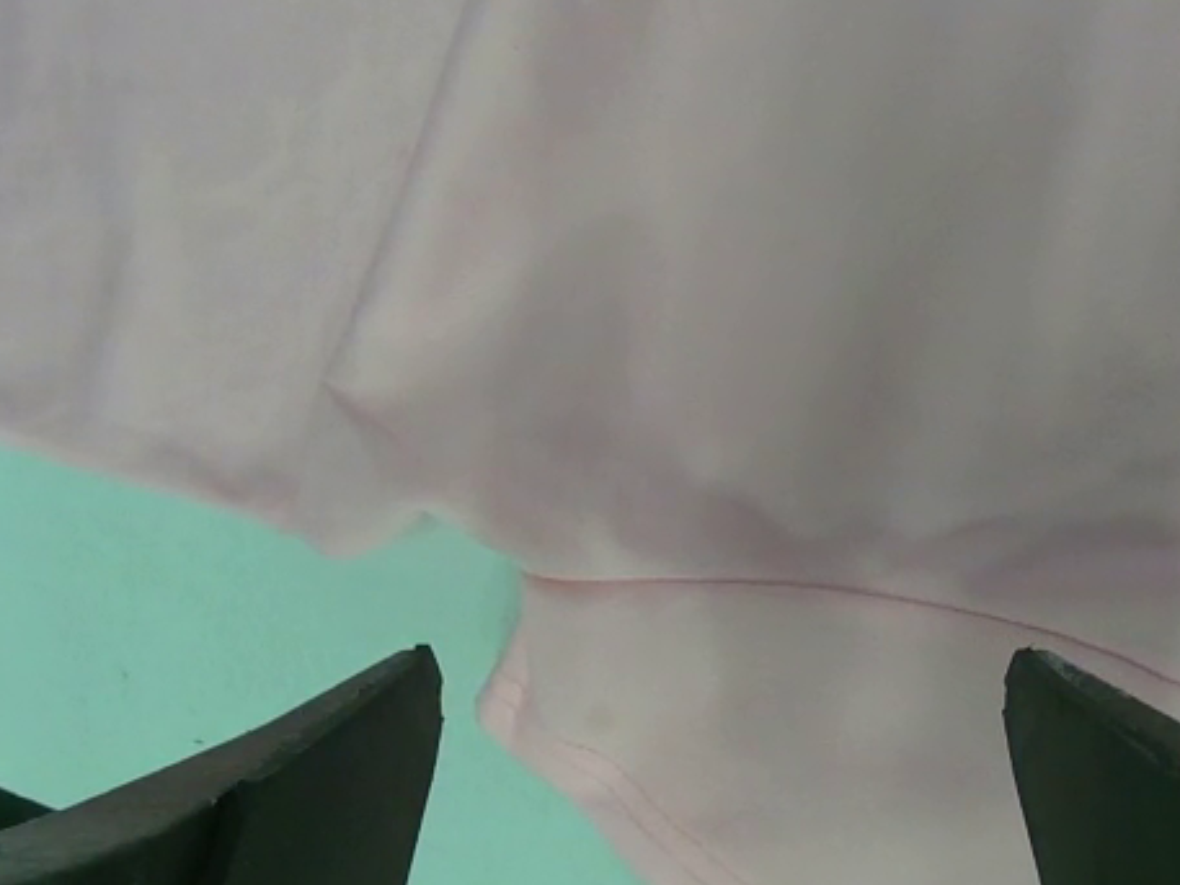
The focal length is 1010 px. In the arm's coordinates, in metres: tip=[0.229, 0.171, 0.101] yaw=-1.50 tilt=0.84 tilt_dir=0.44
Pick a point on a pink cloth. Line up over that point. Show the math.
Pink cloth: pixel (886, 310)
Going straight down, the gripper lands at: (865, 591)
Error right in the picture ≈ 0.004 m
Error up in the picture ≈ 0.061 m
Picture right, in the arm's axes = (cos(yaw), sin(yaw)) = (cos(-1.50), sin(-1.50)) = (0.071, -0.997)
Picture up, in the arm's axes = (-sin(yaw), cos(yaw)) = (0.997, 0.071)
Move = error right · picture right + error up · picture up = 0.004 · (0.071, -0.997) + 0.061 · (0.997, 0.071) = (0.061, 0.000) m
Goal = tip + move = (0.229, 0.171) + (0.061, 0.000) = (0.290, 0.171) m
Distance to move = √(0.061² + 0.000²) = 0.061 m
Lined up before the move (within 0.02 m)? 0.061 ≥ 0.02, so no
